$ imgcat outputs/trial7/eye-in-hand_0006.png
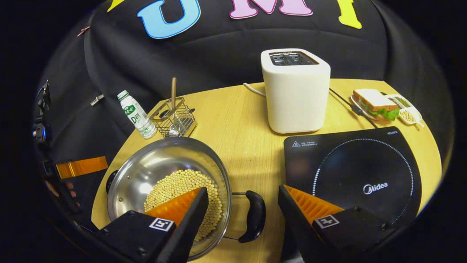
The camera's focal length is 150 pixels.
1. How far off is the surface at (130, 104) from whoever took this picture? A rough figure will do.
about 330 millimetres
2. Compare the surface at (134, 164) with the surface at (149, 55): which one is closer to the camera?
the surface at (134, 164)
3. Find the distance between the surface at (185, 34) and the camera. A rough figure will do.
about 437 millimetres
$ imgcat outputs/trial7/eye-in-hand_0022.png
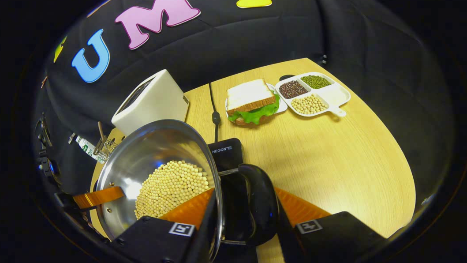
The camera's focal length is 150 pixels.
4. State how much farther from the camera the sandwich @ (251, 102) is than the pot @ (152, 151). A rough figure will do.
about 46 millimetres
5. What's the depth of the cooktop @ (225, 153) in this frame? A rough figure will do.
about 208 millimetres
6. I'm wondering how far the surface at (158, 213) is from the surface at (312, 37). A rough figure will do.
about 884 millimetres
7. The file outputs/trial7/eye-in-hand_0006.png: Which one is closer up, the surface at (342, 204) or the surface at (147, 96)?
the surface at (342, 204)
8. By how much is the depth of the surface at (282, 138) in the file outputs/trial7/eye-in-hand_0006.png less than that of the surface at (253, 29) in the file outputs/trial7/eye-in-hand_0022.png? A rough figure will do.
156 millimetres
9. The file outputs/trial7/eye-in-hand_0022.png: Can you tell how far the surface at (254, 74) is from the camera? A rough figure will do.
about 428 millimetres
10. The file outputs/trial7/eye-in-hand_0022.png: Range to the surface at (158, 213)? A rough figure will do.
about 152 millimetres
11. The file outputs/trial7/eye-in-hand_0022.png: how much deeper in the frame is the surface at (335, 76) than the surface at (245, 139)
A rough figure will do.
about 295 millimetres
